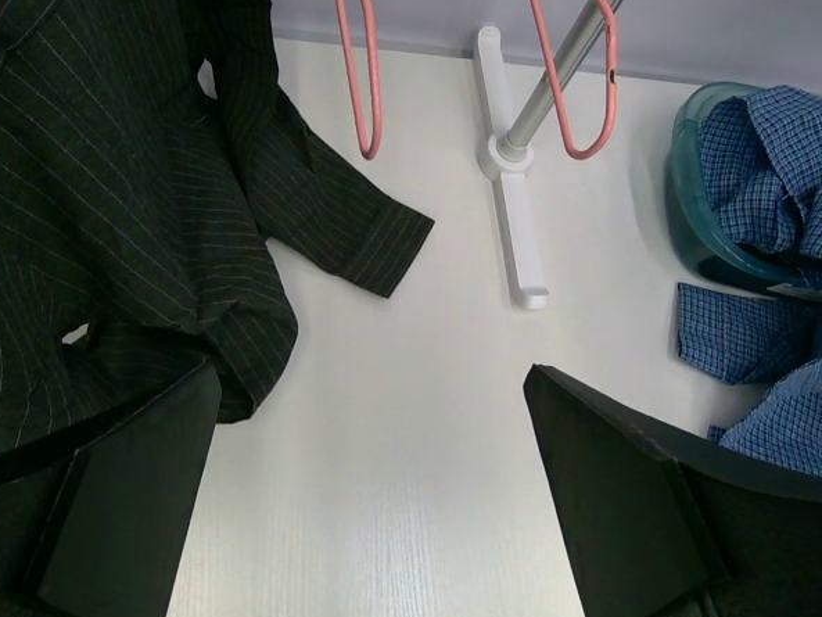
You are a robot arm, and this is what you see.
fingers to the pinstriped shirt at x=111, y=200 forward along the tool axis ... 13.5 cm.
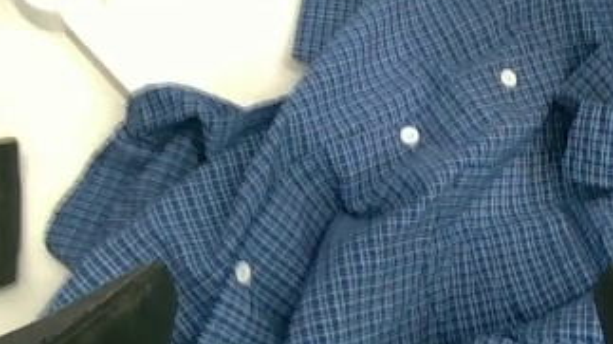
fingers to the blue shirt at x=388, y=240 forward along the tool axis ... 17.6 cm.
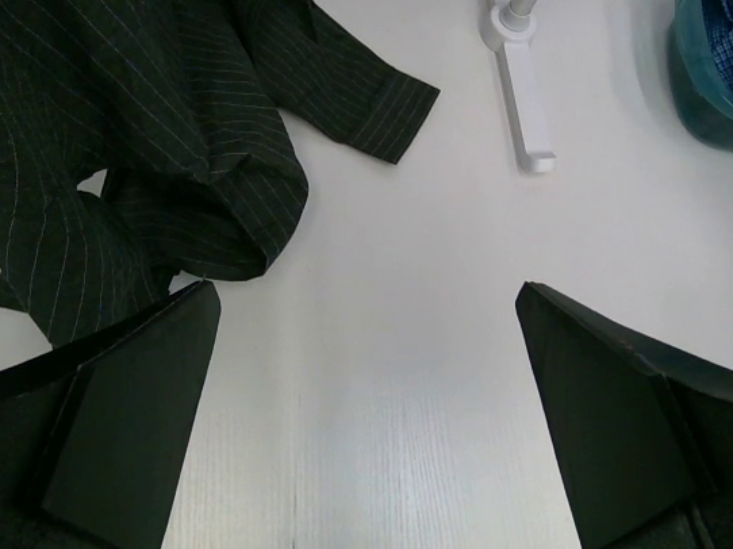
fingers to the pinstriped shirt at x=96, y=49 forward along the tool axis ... 15.6 cm.
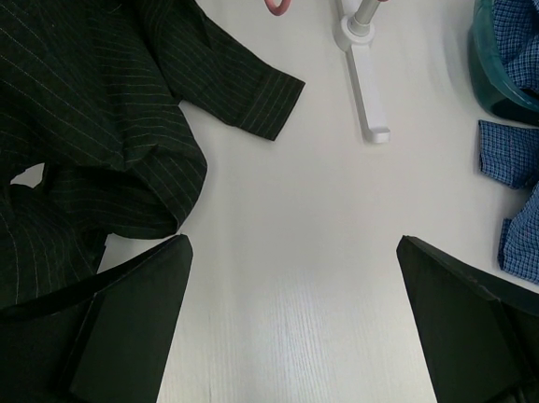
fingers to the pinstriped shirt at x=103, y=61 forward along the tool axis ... 25.2 cm.
